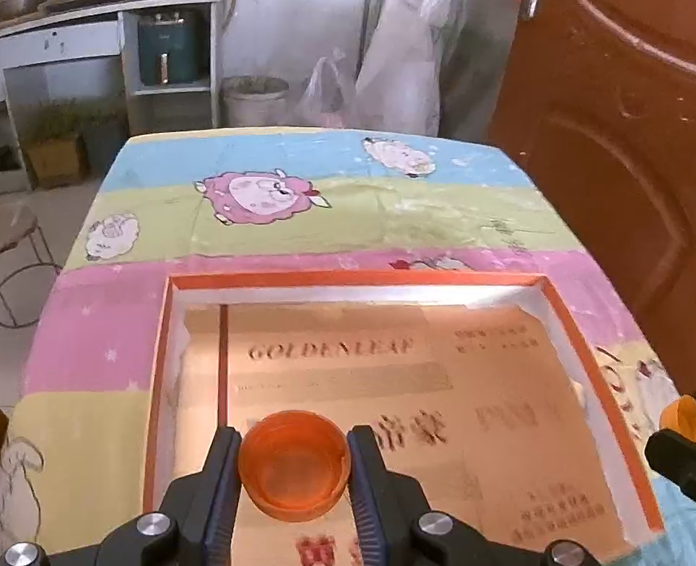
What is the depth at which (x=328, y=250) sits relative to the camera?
38.3cm

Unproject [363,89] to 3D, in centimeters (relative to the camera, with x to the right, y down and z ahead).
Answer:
(6.8, -67.9, 145.0)

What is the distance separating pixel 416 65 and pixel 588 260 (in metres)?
1.062

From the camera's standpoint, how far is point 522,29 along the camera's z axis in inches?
33.65

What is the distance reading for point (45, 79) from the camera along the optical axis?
1434mm

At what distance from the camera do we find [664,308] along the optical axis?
577mm

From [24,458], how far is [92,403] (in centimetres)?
5.8

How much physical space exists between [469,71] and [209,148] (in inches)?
50.00

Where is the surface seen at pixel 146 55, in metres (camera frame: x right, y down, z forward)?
(-0.710, -0.865, 1.361)

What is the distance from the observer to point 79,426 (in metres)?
0.223

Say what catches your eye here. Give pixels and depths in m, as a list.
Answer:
- tabletop (337, 211): 0.429 m
- round orange plastic cap (294, 471): 0.108 m
- shallow orange-rimmed cardboard box (583, 358): 0.299 m

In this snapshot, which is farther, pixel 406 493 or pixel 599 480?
pixel 599 480

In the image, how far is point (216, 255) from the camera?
35.8 cm

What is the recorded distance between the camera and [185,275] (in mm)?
288

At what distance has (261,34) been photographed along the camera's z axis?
66.66 inches

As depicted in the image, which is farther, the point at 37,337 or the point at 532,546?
the point at 37,337

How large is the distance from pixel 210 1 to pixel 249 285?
1.322 meters

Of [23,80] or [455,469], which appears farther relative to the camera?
[23,80]
